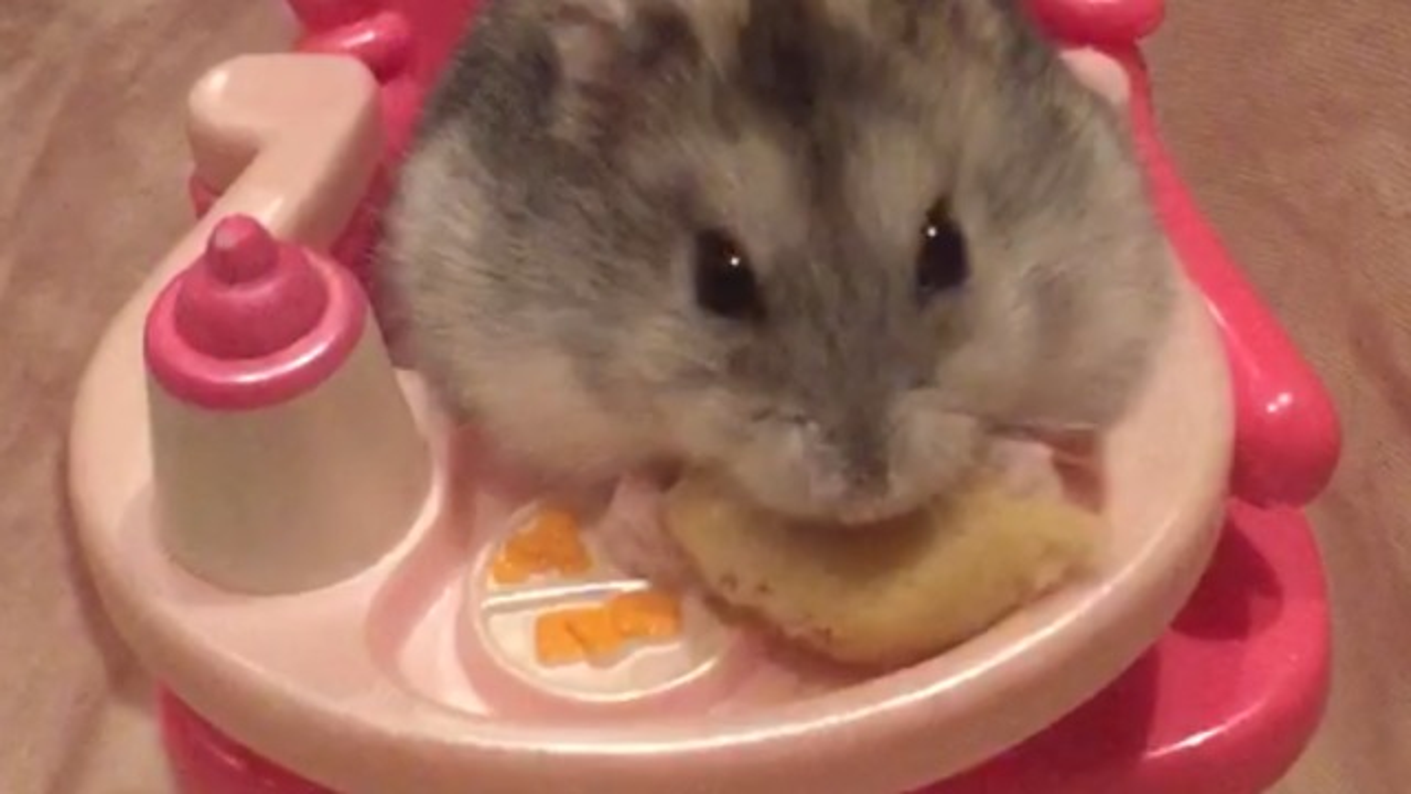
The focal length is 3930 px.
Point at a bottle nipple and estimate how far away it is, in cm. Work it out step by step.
Pixel: (248, 294)
Opposite edges: (173, 318), (316, 272)
Apparent size = √((316 − 173)² + (318 − 272)²) = 150 px
Actual size ≈ 1.0 cm
Depth = focal length × actual size ÷ apparent size = 3930 × 1.0 ÷ 150 = 26.2 cm
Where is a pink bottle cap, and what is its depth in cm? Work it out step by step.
Pixel: (252, 320)
Opposite edges: (146, 353), (360, 290)
Apparent size = √((360 − 146)² + (353 − 290)²) = 223 px
Actual size ≈ 1.5 cm
Depth = focal length × actual size ÷ apparent size = 3930 × 1.5 ÷ 223 = 26.4 cm
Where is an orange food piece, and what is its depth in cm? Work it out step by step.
Pixel: (605, 627)
Opposite edges: (534, 645), (680, 609)
Apparent size = √((680 − 534)² + (645 − 609)²) = 150 px
Actual size ≈ 1.1 cm
Depth = focal length × actual size ÷ apparent size = 3930 × 1.1 ÷ 150 = 28.8 cm
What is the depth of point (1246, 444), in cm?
29.9
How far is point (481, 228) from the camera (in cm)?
29.3
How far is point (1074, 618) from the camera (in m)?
0.270
